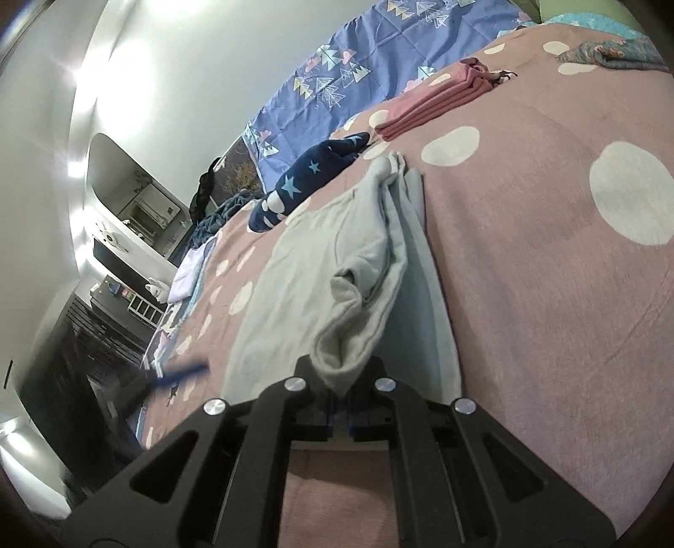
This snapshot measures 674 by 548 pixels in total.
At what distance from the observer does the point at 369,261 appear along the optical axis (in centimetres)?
12.7

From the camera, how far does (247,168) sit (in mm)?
1308

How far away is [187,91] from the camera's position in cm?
119.4

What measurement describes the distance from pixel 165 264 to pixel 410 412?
11.872 ft

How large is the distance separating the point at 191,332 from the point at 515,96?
88.8 centimetres

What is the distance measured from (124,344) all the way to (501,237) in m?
5.329

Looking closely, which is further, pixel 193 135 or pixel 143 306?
pixel 143 306

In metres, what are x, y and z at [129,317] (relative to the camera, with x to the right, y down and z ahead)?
(-3.575, 0.862, 3.378)

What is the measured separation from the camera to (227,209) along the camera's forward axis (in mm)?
1316

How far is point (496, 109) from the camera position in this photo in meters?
0.202

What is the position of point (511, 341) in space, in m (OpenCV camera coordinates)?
(0.081, 0.034, 0.097)

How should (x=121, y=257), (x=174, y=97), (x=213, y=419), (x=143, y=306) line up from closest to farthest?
(x=213, y=419)
(x=174, y=97)
(x=121, y=257)
(x=143, y=306)

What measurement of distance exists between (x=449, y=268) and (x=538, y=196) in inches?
3.07

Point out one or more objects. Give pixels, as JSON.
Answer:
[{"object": "white wall", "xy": [105, 71]}]

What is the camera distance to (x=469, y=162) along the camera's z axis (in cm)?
19.0

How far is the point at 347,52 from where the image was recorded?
33.00 inches

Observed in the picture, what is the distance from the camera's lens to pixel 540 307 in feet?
0.307

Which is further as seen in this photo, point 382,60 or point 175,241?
point 175,241
